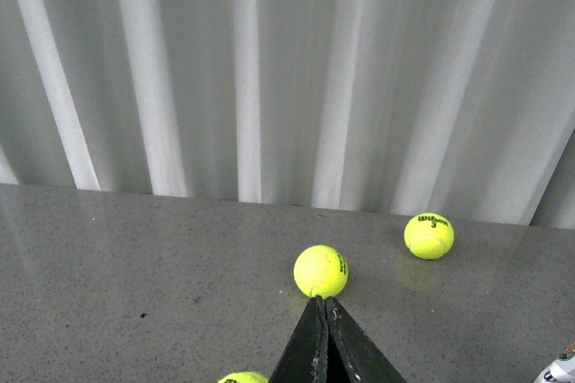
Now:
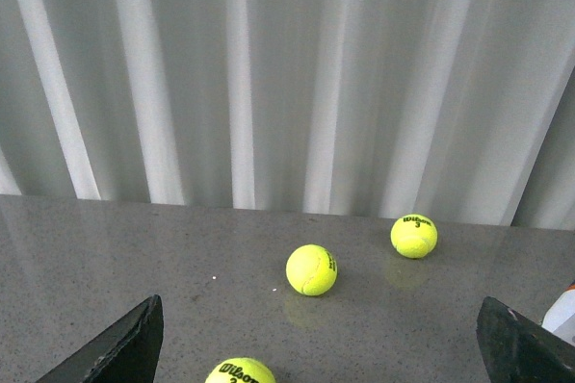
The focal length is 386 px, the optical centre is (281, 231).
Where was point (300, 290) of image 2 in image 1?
[309, 293]
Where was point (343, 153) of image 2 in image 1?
[355, 146]
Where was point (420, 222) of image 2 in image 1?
[436, 222]
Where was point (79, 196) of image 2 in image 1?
[78, 187]
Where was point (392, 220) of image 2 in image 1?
[405, 218]
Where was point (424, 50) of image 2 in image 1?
[446, 36]
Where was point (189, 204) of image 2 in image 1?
[192, 196]
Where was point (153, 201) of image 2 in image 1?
[155, 193]
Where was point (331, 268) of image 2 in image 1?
[342, 271]
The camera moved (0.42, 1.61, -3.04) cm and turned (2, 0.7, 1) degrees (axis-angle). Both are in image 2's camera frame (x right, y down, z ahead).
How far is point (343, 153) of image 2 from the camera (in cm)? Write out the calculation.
Same point in image 1: (355, 146)
Lens distortion: small
Without the rotation = (355, 146) rotated by (-2, -0.7, -1) degrees = (348, 159)
Disparity in y = 159 − 153 = 6 px, too small to triangulate
Depth by eye ≈ 64.8 cm
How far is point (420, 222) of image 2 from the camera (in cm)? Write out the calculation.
Same point in image 1: (436, 222)
Lens distortion: small
Without the rotation = (436, 222) rotated by (-2, -0.7, -1) degrees = (430, 233)
Disparity in y = 233 − 222 = 11 px
Pixels from centre = 233 − 231 = 2 px
Depth = (focal length × move down − pixels from centre × move ahead) / disparity = (386 × 1.61 − 2 × (-3.04)) / 11 = (621.46 − (-6.08)) / 11 = 627.54 / 11 = 57.0 cm
